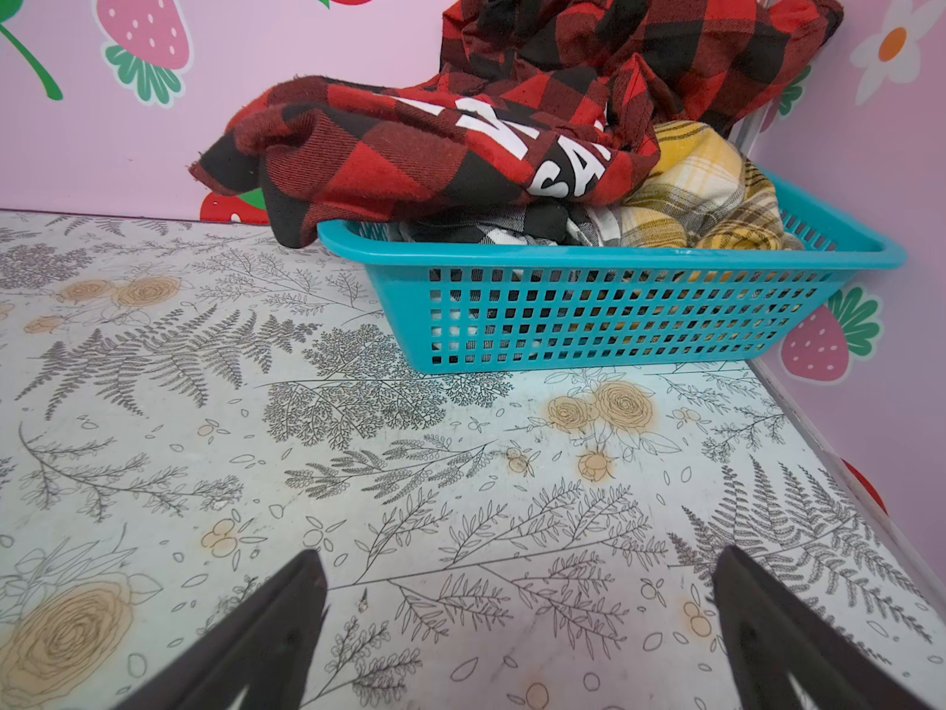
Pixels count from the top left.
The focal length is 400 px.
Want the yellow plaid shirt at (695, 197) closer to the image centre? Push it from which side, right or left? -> Right
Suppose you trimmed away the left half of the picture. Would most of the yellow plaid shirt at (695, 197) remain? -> Yes
